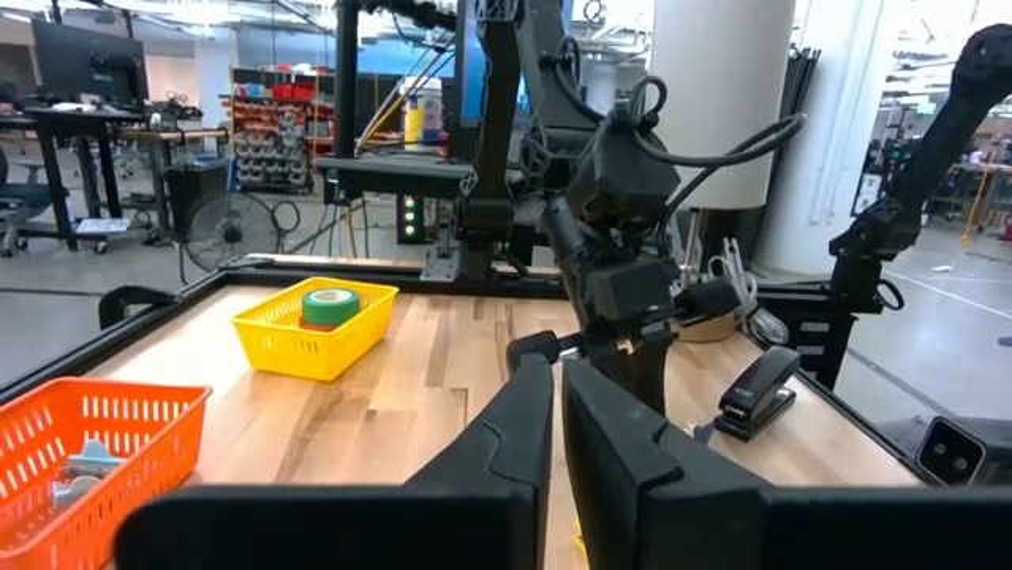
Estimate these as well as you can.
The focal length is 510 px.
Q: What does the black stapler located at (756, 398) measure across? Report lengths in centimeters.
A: 5.0cm
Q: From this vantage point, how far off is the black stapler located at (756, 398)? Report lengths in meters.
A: 0.424m
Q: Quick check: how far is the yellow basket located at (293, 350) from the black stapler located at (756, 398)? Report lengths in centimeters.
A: 40.9cm
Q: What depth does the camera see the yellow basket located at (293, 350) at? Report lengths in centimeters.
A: 47.1cm
